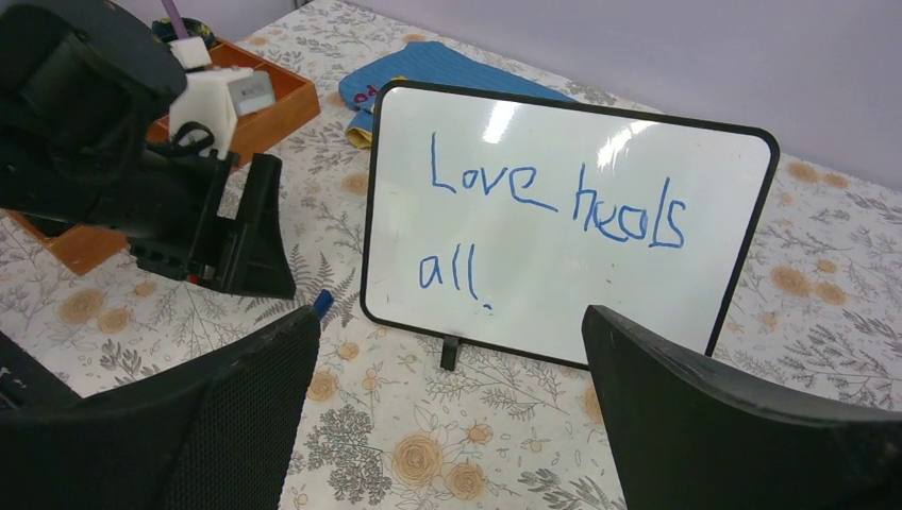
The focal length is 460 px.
[request] How far ahead along the tool axis is the whiteboard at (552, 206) from the TCP?
A. 290mm
B. 759mm
C. 469mm
D. 179mm
[reply] D
[request] Compute the lateral displacement of the blue-capped marker from the center of the fingertips.
A. left: 124mm
B. right: 124mm
[reply] A
[request] Please estimate how far the blue-capped marker lies ahead of the gripper tips along its pointing axis.
A. 172mm
B. 352mm
[reply] A
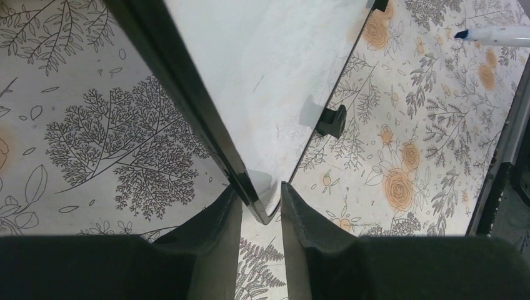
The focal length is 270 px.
[request] How far ahead along the tool axis is the marker from the TCP?
A. 53mm
B. 95mm
C. 16mm
D. 29mm
[reply] D
[request] Compute the lateral displacement of the marker from the center of the fingertips.
A. right: 99mm
B. left: 99mm
[reply] A
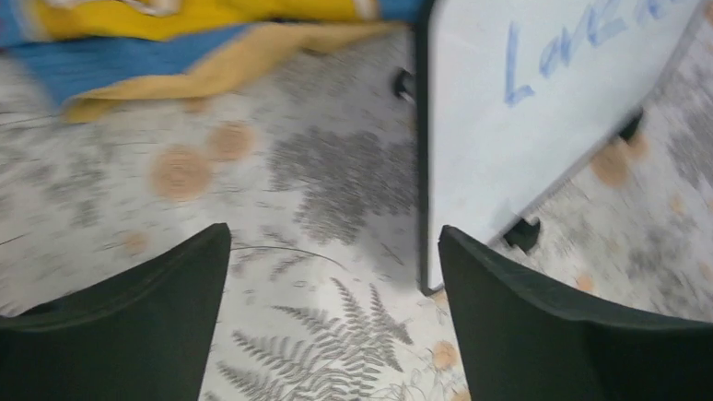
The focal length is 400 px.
[request] How far ahead along the tool axis is the whiteboard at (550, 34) from the TCP?
A. 21mm
B. 48mm
C. 72mm
D. 32mm
[reply] C
[request] Compute the lateral displacement of the whiteboard from the center of the fingertips.
A. right: 89mm
B. left: 89mm
[reply] A
